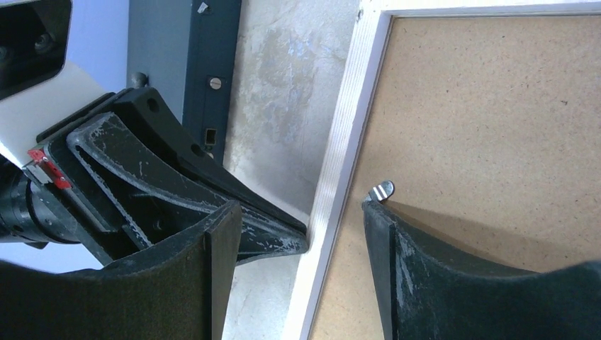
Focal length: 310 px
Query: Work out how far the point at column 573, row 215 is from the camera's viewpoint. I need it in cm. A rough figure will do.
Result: The point at column 573, row 215 sits about 10 cm away.
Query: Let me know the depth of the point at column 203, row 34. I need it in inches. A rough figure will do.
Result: 10 in from the camera.
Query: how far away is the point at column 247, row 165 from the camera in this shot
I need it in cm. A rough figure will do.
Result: The point at column 247, row 165 sits about 27 cm away.
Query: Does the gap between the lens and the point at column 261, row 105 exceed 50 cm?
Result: no
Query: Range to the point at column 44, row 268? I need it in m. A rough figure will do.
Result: It's about 0.52 m away.
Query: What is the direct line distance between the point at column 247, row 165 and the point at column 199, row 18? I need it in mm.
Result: They're about 128 mm apart.
